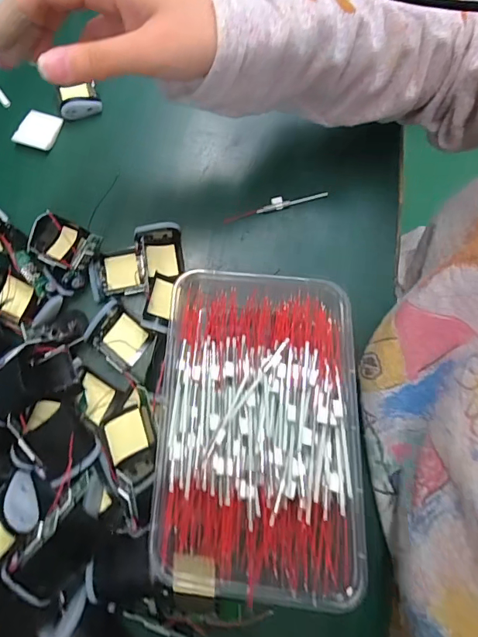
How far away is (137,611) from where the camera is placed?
0.999ft

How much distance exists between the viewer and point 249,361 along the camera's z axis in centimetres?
30.0

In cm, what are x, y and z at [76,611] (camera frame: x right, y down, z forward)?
(-10.0, 15.9, 29.1)

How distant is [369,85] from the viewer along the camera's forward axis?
254 millimetres

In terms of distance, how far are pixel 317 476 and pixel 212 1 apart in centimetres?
25.7

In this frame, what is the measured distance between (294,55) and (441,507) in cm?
23.8

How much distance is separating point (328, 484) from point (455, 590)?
6.4 cm

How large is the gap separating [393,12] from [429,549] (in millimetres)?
281

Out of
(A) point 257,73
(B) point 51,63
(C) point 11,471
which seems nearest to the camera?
(B) point 51,63

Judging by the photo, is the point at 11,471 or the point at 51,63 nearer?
the point at 51,63

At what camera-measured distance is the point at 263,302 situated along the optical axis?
305 millimetres

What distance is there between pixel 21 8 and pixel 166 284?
20.7 cm

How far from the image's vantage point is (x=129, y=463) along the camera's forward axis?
11.79 inches

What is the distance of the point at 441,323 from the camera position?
285 mm

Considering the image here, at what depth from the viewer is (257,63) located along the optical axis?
19.5cm

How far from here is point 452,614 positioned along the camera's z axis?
0.244m

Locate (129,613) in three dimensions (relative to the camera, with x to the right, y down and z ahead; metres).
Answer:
(-0.071, 0.162, 0.303)

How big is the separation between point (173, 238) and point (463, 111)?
22.0 centimetres

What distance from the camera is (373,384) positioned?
12.47 inches

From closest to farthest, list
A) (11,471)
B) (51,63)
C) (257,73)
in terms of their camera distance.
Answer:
(51,63) < (257,73) < (11,471)

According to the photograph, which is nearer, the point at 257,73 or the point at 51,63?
the point at 51,63

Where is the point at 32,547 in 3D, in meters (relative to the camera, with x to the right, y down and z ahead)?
(-0.117, 0.118, 0.262)
